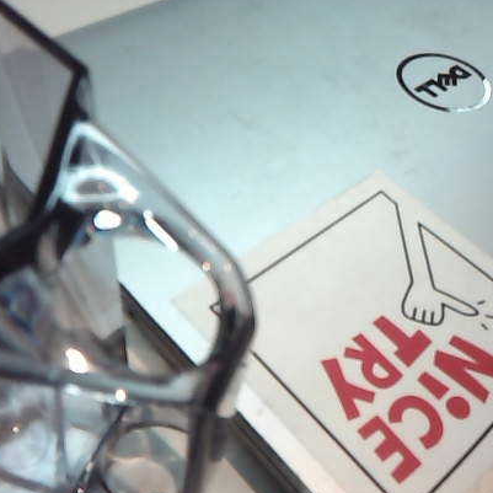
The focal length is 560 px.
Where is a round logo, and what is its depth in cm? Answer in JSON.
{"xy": [444, 82], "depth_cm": 23.7}
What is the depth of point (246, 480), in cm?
15.5
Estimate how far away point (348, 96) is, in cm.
22.5
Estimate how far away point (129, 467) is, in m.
0.153
